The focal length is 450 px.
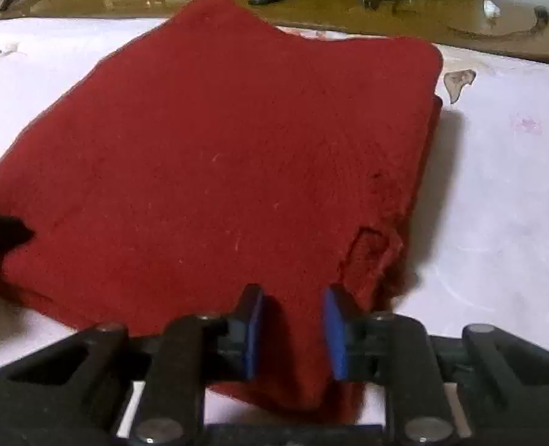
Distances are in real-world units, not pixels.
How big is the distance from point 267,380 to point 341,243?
0.06 metres

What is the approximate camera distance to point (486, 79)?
340mm

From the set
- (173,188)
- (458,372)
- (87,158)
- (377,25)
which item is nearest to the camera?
(458,372)

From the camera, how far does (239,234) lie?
170mm

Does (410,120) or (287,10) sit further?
(287,10)

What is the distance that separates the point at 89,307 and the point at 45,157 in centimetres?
10.8

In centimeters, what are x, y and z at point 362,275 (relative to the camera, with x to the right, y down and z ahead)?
(3.0, 1.8, 15.7)

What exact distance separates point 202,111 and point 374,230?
103 millimetres

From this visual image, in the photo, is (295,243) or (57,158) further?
(57,158)

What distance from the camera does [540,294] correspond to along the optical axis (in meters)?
0.18

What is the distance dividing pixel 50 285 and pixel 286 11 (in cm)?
72.0

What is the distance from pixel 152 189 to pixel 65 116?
10.1 centimetres

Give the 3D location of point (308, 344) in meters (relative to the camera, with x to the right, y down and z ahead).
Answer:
(0.010, 0.038, 0.140)

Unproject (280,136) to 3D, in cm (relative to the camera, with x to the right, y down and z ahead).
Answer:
(0.2, -3.8, 19.9)

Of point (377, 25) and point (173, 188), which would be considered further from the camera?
point (377, 25)

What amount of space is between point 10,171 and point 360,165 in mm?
183

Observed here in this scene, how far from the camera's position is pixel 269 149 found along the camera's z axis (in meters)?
0.20

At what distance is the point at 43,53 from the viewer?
420mm

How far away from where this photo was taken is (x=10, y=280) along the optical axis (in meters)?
0.18

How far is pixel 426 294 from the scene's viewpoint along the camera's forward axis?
0.593ft

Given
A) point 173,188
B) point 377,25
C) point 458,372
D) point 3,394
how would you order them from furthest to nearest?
point 377,25, point 173,188, point 458,372, point 3,394

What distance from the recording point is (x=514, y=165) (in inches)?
9.80

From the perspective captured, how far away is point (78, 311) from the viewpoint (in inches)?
6.15
